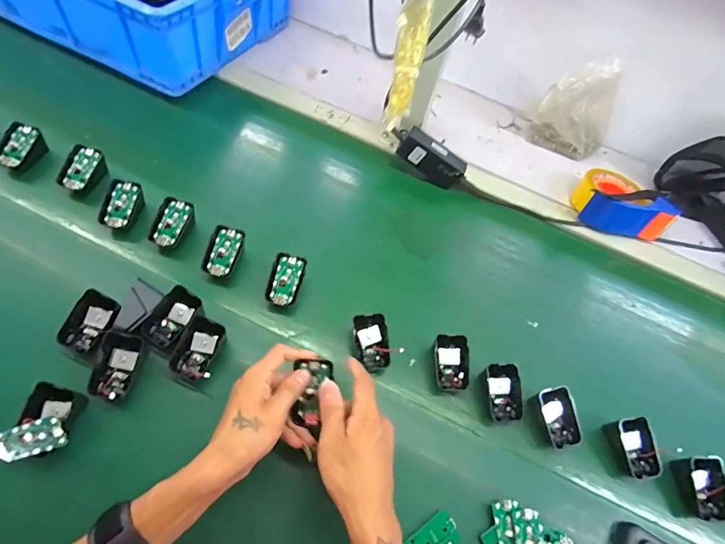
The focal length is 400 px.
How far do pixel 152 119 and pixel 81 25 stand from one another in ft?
0.629

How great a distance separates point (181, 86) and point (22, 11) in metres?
0.329

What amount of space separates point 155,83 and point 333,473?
27.87 inches

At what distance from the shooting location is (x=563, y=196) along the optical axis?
74.0cm

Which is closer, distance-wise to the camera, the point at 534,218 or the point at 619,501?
the point at 619,501

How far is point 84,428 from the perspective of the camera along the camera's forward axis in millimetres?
426

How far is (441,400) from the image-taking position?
51.0 centimetres

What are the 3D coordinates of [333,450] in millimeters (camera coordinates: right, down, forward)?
(-26, 163, 364)

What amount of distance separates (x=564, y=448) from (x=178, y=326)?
49.8 cm

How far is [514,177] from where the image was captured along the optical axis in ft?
2.487

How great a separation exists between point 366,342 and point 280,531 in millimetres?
241

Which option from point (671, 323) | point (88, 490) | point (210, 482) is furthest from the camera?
point (671, 323)

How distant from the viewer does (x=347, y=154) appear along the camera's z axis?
0.720 metres

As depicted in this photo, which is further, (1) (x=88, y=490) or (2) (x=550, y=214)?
(2) (x=550, y=214)

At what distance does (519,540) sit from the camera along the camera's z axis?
0.425 meters

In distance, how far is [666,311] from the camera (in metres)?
0.639

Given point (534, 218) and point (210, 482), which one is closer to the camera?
point (210, 482)

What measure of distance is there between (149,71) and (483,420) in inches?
30.46

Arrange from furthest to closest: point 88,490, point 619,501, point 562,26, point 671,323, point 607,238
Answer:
point 562,26
point 607,238
point 671,323
point 619,501
point 88,490

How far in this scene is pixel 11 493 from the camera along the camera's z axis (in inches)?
16.27

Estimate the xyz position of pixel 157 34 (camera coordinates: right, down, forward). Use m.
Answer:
(-0.324, -0.375, 0.629)

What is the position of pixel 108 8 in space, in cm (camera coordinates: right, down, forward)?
(-39.9, -41.4, 62.6)

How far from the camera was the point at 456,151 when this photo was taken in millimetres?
774
